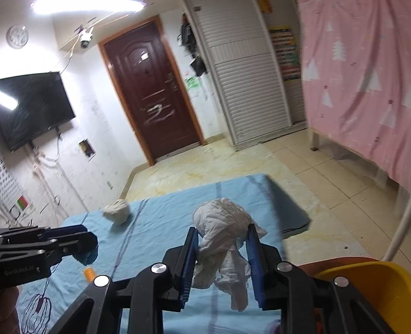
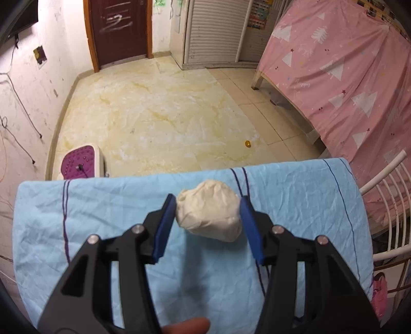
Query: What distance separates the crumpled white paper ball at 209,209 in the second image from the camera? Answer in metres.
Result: Approximately 0.115 metres.
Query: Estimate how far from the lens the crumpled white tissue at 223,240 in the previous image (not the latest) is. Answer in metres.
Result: Estimated at 0.102 metres.
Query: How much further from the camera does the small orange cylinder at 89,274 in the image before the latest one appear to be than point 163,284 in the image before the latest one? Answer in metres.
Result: 0.160 metres more distance.
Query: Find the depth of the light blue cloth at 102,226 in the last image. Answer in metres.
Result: 0.120 metres or so.
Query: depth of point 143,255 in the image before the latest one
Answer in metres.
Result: Somewhere near 0.255 metres.
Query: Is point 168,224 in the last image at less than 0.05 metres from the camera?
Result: No
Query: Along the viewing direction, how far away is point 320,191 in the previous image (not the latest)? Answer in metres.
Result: It's about 1.212 metres away.
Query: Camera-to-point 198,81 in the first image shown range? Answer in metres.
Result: I'd estimate 2.410 metres.
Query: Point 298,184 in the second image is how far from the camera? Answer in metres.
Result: It's roughly 0.178 metres from the lens.
